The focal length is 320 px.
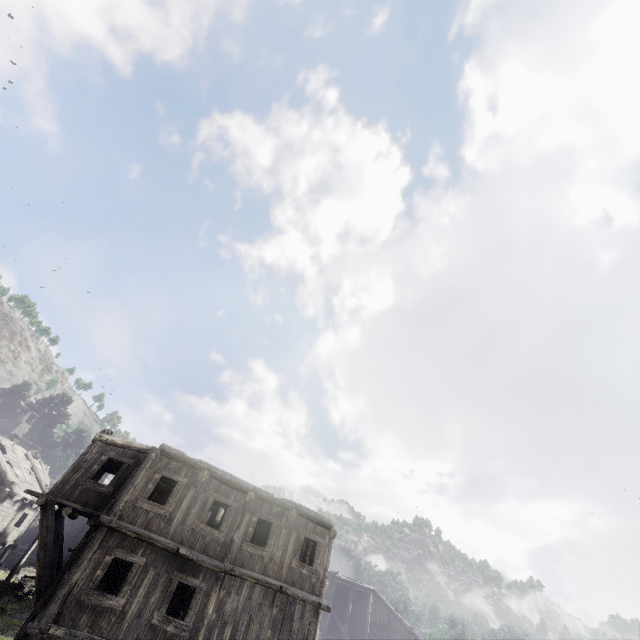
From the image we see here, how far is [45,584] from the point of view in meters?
11.3

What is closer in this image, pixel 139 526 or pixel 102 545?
pixel 102 545

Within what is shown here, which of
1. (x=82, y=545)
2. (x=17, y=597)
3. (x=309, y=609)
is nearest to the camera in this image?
(x=82, y=545)

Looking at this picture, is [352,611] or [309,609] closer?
[309,609]

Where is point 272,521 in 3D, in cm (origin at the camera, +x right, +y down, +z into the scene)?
(-207, 878, 1395)

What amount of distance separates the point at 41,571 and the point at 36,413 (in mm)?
81583

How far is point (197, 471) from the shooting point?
1353cm

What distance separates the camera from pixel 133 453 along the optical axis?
574 inches

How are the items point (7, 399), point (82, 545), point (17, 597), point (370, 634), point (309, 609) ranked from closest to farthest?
point (82, 545)
point (309, 609)
point (17, 597)
point (370, 634)
point (7, 399)

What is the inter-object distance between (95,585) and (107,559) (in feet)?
2.23

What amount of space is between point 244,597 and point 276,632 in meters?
1.80

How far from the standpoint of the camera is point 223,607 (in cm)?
1170

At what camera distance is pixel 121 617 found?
1028 cm

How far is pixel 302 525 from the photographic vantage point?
47.8 ft

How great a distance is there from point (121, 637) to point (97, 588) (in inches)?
281

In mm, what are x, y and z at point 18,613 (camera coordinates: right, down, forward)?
(-20964, 20407, 22250)

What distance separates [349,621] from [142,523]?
41.0 m

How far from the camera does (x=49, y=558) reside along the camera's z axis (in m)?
11.6

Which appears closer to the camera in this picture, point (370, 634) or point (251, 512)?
point (251, 512)

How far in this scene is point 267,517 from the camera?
45.7ft

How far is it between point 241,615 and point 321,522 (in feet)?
15.1

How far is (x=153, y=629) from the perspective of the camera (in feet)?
34.5

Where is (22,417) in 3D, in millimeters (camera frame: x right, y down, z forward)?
(-62928, 20624, 67688)
